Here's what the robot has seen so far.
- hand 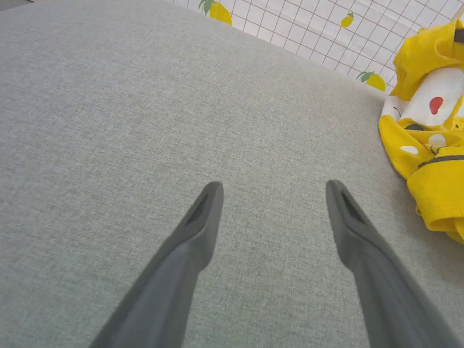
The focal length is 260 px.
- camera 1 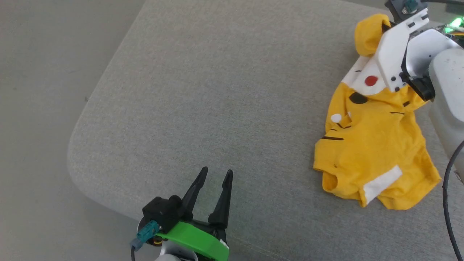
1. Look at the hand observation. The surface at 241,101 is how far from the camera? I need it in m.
0.252
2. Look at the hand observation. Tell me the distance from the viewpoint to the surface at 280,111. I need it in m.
0.257
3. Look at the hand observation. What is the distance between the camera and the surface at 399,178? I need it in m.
0.235
